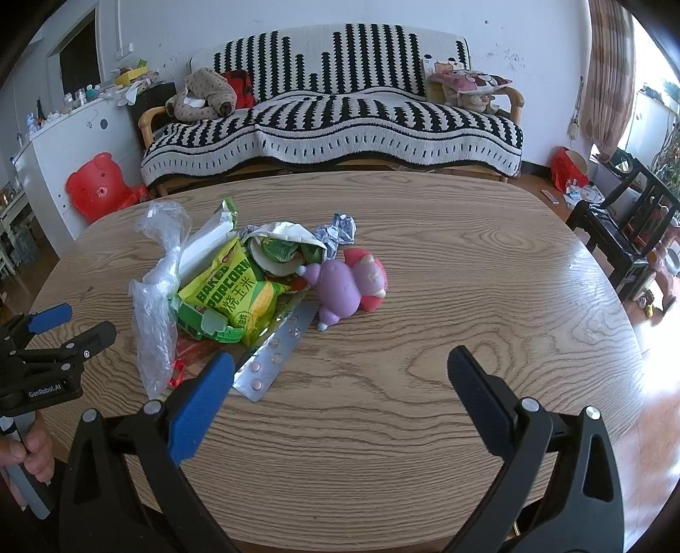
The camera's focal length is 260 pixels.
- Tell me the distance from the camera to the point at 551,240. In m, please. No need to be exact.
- About 0.33 m from the camera.
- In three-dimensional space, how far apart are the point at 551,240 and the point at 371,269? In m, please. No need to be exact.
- About 0.34 m.
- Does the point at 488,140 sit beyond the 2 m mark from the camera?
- no
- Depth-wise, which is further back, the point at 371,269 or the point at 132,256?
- The point at 132,256, it's more distant.
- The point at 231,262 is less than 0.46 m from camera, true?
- yes
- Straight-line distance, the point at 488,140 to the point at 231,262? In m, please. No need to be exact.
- Around 1.01 m.
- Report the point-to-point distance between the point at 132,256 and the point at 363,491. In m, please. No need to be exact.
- 0.47 m
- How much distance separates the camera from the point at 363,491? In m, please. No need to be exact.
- The point at 363,491 sits about 0.14 m away.
